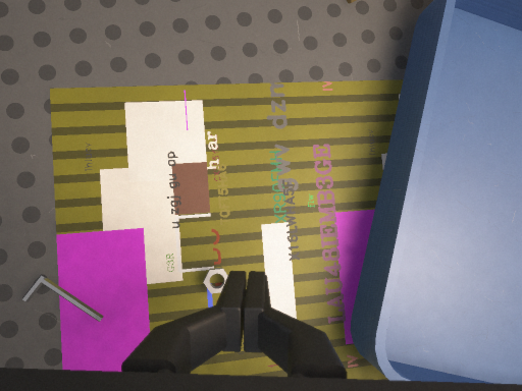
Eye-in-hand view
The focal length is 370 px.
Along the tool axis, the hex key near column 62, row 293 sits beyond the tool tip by 2.9 centimeters.
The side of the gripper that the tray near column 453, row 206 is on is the right.
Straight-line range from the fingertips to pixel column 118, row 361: 9.6 centimeters.
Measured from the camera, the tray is 22.8 centimeters away.
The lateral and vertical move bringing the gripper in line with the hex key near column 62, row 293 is 10.0 centimeters left and 2.1 centimeters down.
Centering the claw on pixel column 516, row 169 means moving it 16.7 centimeters right and 3.3 centimeters up.
